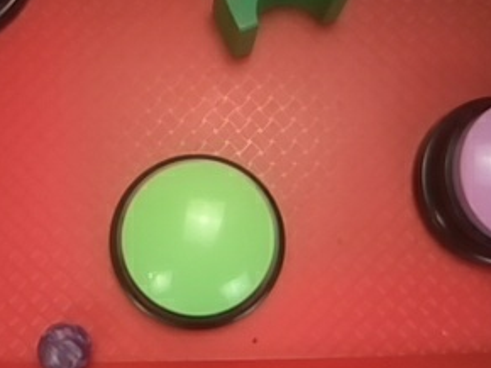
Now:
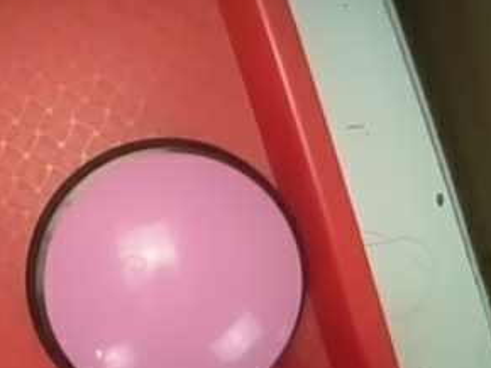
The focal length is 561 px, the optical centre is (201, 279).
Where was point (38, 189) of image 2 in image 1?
[431, 110]
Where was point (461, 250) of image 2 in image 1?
out of view
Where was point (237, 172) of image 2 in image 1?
out of view
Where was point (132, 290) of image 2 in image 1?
out of view
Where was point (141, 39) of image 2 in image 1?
out of view
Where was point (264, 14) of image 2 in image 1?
out of view
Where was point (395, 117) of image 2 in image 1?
out of view
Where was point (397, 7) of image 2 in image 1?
out of view
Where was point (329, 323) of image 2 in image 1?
out of view
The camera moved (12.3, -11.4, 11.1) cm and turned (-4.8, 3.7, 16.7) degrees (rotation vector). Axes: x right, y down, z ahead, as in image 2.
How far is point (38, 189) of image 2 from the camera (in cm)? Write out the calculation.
Same point in image 1: (431, 110)
Lens distortion: small
Without the rotation = (431, 110) rotated by (4.8, -3.7, -16.7) degrees = (332, 7)
Disparity in x = 332 - 38 = 294 px
Pixels from centre = 332 - 201 = 131 px
Depth = (focal length * move right - pixels from centre * move ahead) / disparity = (561 * 12.3 - 131 * 11.1) / 294 = (6900.3 - 1454.1) / 294 = 5446.2 / 294 = 18.5 cm
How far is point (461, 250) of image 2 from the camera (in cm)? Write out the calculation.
Same point in image 1: out of view, so can't triangulate
Depth by eye: about 19.9 cm
